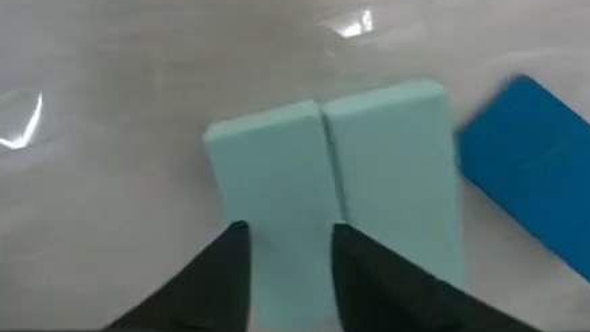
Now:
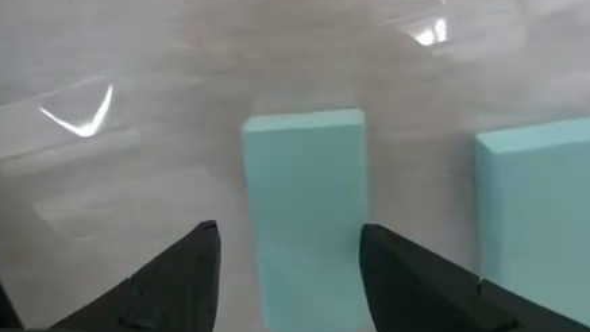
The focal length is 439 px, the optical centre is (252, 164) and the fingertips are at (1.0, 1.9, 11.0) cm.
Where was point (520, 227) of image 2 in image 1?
[367, 184]
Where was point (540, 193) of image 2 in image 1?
[380, 151]
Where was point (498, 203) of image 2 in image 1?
[344, 163]
